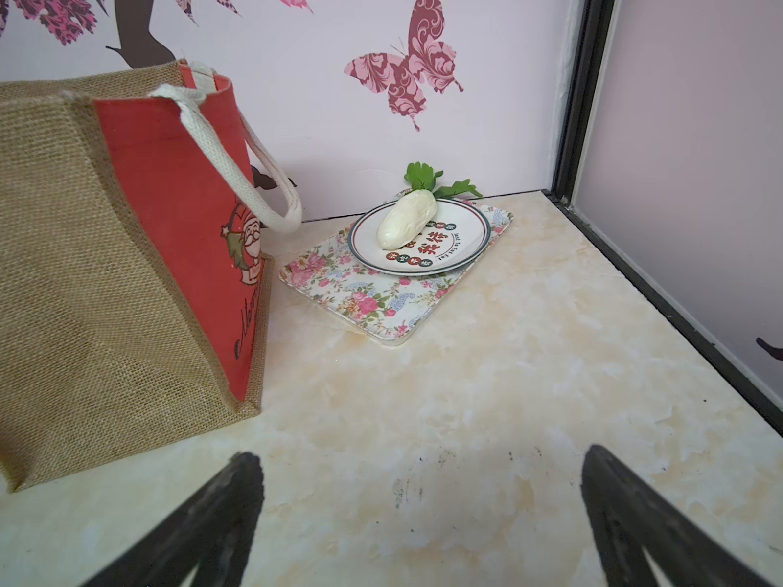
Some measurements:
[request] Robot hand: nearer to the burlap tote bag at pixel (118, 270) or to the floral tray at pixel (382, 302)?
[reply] The burlap tote bag
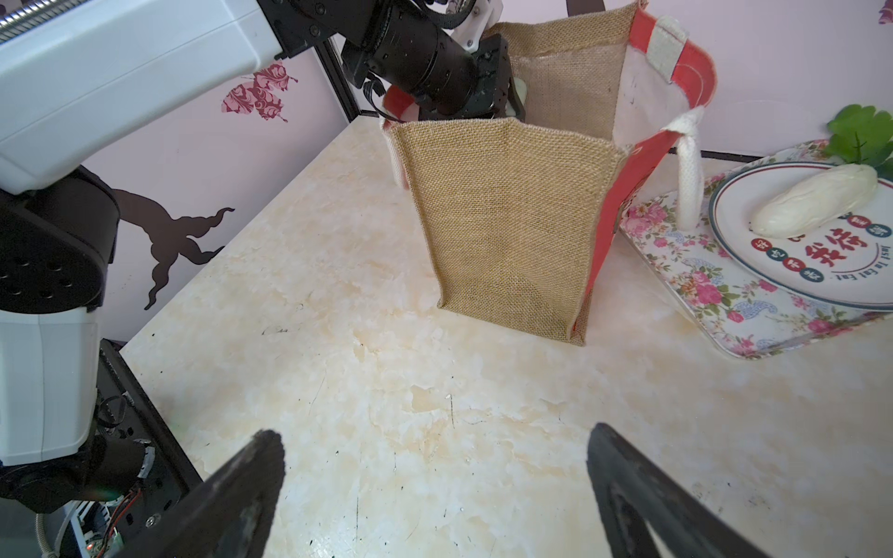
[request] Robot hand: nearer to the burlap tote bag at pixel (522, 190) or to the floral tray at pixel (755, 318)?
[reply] The burlap tote bag
